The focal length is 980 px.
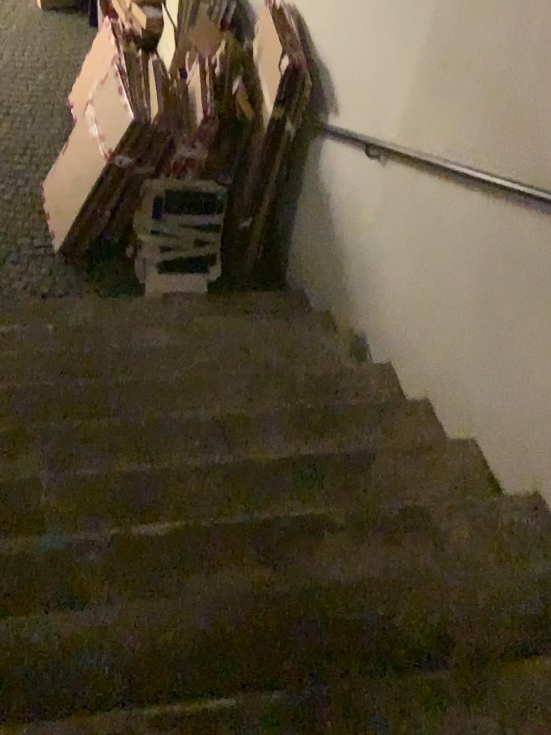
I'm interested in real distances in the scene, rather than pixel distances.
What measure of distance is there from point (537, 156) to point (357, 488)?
1.09 m

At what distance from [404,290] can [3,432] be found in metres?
1.48

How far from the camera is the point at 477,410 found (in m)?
3.09

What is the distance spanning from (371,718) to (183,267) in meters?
3.01

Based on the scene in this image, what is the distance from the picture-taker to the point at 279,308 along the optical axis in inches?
181

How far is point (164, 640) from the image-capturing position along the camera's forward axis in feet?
7.15

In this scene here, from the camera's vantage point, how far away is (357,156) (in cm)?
384

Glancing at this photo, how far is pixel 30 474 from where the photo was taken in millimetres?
2905

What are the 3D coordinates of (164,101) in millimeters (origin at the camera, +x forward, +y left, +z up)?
(4633, 537, 1282)

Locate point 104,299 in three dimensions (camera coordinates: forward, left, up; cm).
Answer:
(457, 80, 32)

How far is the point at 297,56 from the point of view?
13.9ft

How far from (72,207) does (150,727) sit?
10.6 feet

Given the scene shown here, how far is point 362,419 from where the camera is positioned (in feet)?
11.4

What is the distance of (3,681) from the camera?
80.2 inches

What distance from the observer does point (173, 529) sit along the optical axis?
2.64 metres

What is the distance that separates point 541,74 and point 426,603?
1398 millimetres

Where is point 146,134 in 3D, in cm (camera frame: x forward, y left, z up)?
(460, 62, 112)

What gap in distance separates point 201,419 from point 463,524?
102 centimetres

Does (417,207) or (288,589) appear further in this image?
(417,207)
